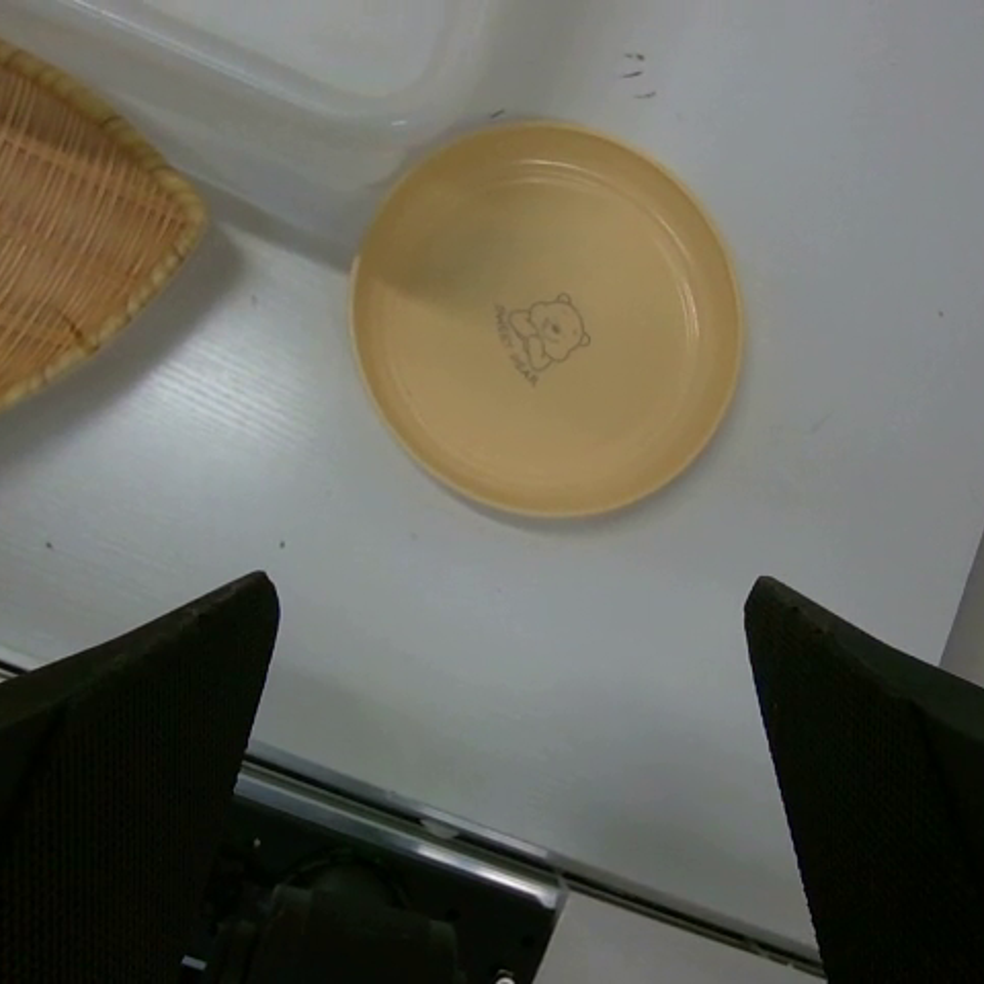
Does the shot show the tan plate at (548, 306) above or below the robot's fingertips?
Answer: above
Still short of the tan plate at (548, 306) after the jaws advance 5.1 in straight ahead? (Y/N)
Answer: Y
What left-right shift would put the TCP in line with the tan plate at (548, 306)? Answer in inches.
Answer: right: 0.3 in
